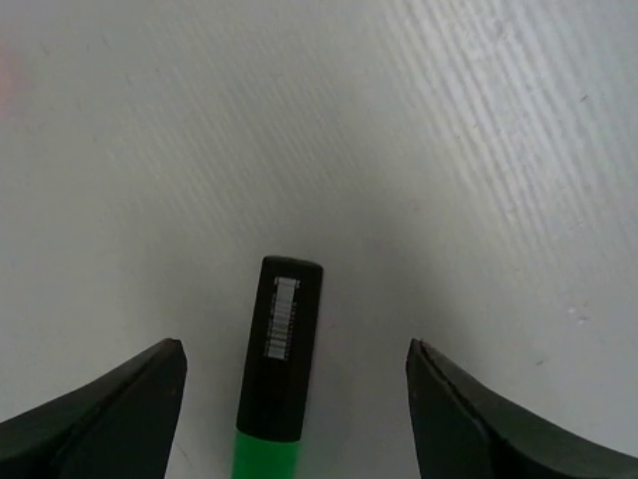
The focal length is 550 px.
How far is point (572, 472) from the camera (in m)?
0.066
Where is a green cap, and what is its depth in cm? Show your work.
Pixel: (264, 462)
Opposite edges: (234, 465), (293, 476)
Size in pixels = √((293 - 234)² + (476 - 465)²) = 60 px
Physical size ≈ 2.5 cm
Distance = focal length × physical size / size in pixels = 550 × 2.5 / 60 = 22.9 cm
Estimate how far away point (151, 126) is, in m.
0.219
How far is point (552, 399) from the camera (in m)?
0.216
